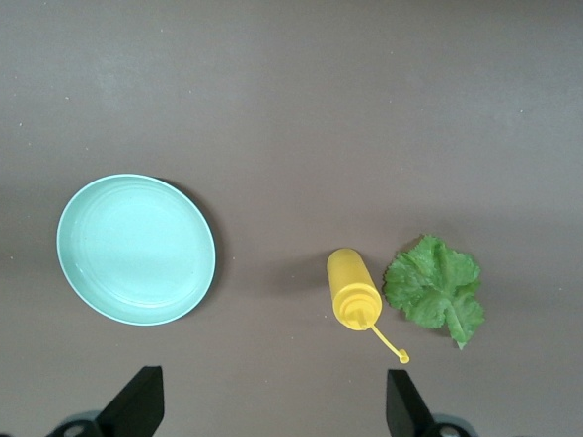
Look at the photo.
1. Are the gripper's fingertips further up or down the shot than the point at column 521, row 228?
down
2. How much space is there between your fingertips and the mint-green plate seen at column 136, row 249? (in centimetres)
39.1
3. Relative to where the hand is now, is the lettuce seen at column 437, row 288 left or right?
right
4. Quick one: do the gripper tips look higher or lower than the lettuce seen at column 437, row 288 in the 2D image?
lower
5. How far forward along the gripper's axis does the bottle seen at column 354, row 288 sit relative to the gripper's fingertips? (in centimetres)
20.4
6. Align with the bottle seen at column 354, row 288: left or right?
right
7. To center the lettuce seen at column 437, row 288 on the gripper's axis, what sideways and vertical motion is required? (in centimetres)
19.1 right and 4.5 down
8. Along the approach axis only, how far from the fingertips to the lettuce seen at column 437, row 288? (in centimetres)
33.3
